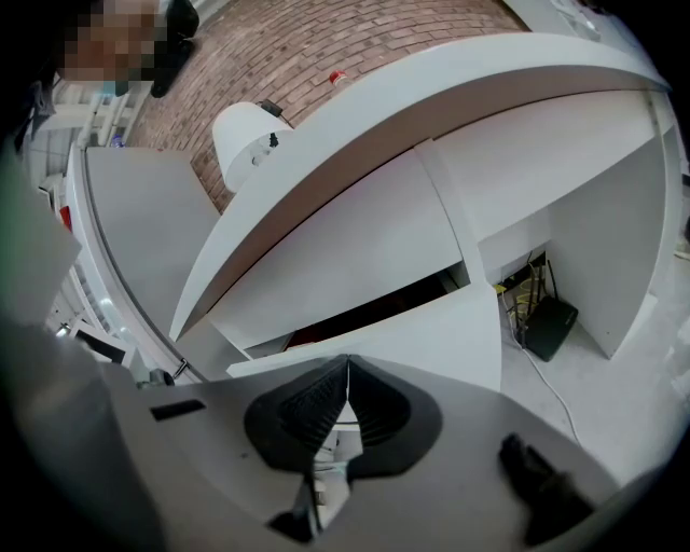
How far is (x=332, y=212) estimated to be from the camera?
9.8 cm

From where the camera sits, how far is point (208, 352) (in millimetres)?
350

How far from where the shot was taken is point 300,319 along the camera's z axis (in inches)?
5.88

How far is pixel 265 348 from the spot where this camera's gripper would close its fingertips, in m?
0.214

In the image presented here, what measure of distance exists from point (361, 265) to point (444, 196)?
6.9 cm

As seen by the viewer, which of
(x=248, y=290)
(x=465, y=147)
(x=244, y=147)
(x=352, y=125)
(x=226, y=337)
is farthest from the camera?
(x=244, y=147)

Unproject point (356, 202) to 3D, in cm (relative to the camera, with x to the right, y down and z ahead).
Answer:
(0.5, -4.2, 9.2)

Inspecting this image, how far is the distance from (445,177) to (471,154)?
0.024m

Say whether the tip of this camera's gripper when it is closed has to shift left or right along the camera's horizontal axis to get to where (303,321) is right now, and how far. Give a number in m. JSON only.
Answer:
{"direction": "left", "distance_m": 0.036}

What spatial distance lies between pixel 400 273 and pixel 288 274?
8.6 centimetres

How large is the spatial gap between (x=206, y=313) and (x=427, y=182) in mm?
296

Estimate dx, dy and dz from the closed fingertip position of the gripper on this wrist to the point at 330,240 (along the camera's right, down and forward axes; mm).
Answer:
(-5, -74, 0)

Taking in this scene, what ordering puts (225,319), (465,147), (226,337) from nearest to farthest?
1. (465,147)
2. (225,319)
3. (226,337)

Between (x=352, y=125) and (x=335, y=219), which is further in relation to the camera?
(x=335, y=219)

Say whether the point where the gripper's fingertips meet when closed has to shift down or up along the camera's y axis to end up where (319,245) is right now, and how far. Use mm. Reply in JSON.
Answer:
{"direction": "up", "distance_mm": 72}

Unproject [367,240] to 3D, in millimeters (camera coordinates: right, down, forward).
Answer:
(12, -21, 103)

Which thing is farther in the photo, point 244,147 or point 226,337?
point 244,147

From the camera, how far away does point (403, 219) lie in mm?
92

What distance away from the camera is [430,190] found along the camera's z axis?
82mm

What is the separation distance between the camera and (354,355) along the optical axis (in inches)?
4.22

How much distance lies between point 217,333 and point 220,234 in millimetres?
542

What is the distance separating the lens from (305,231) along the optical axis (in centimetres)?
10.6

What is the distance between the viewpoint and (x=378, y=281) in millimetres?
115

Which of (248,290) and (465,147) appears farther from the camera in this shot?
(248,290)

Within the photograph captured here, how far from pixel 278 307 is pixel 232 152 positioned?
0.336m

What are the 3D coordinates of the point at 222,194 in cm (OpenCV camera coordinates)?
(-62.0, -38.8, 64.0)

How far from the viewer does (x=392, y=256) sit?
0.104 m
